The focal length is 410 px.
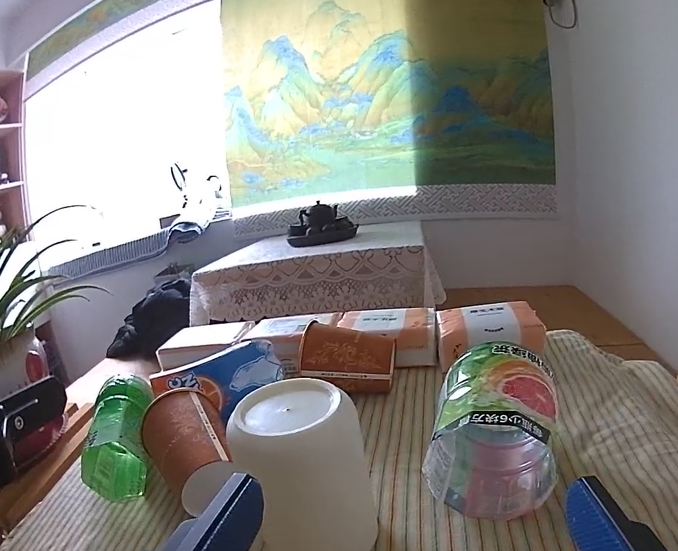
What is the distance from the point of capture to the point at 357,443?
0.198 metres

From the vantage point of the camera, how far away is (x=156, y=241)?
1.980 meters

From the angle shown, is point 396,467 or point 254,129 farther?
point 254,129

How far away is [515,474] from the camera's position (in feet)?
0.624

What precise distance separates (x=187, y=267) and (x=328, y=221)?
2.908 feet

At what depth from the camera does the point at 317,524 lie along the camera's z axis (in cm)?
18.0

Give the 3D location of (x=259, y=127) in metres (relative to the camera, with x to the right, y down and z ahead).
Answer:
(-0.386, -0.699, 1.799)

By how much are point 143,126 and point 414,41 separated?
1.683 metres

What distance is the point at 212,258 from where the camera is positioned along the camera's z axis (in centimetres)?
196.2

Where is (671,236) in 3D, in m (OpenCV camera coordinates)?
(0.938, -0.172, 0.895)

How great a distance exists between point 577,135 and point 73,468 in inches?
76.26

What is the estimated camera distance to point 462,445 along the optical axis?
7.85 inches

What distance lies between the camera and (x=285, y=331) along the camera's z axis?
46.7 cm

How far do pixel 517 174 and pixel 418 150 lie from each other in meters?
0.444

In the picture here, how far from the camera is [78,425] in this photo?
0.470 m

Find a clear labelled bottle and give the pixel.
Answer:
(494,429)

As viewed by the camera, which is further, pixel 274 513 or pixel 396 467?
pixel 396 467

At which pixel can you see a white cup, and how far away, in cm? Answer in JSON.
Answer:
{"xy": [306, 476], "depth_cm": 17.5}

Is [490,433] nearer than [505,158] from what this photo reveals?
Yes
